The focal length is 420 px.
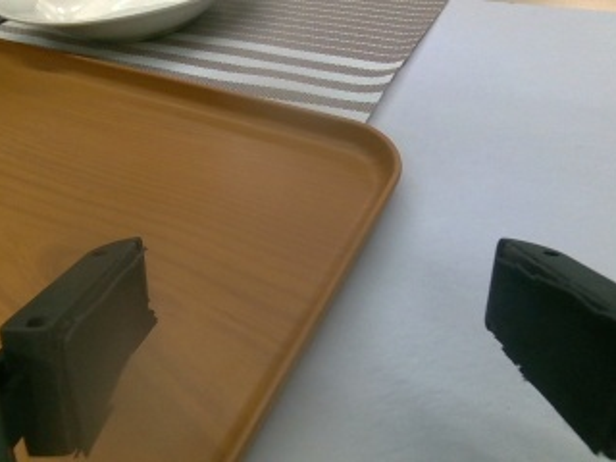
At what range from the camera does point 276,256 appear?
0.161 meters

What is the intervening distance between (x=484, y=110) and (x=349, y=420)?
18.3 cm

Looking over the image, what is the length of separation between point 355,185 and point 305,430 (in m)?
0.103

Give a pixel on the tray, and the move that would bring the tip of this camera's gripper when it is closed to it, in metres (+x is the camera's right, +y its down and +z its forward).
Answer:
(66,174), offset (-0.119, -0.034, 0.084)

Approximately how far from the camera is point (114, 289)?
0.253 feet

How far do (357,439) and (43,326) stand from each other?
3.70 inches

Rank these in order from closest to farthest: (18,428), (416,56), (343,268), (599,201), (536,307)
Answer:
(18,428) < (536,307) < (343,268) < (599,201) < (416,56)

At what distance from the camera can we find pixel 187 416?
12.2 centimetres

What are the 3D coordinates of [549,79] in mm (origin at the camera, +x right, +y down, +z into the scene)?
(141, -88, 253)

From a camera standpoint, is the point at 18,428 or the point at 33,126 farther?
the point at 33,126

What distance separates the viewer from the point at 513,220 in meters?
0.179

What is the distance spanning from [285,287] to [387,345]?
40 millimetres

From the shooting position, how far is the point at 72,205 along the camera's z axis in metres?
0.181

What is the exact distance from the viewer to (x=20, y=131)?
0.223 meters

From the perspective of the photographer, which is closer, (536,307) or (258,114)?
(536,307)

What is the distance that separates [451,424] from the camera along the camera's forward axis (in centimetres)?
12.5

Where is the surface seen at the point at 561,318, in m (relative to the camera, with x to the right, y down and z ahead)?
(0.046, 0.016, 0.079)

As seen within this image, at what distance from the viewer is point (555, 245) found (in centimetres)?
17.1
